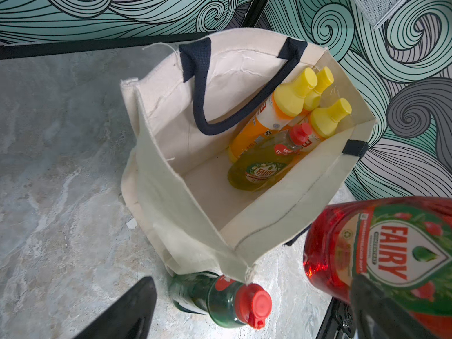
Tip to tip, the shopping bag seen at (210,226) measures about 41.0 centimetres.
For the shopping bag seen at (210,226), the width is 18.0 centimetres.
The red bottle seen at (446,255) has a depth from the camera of 12.6 centimetres.
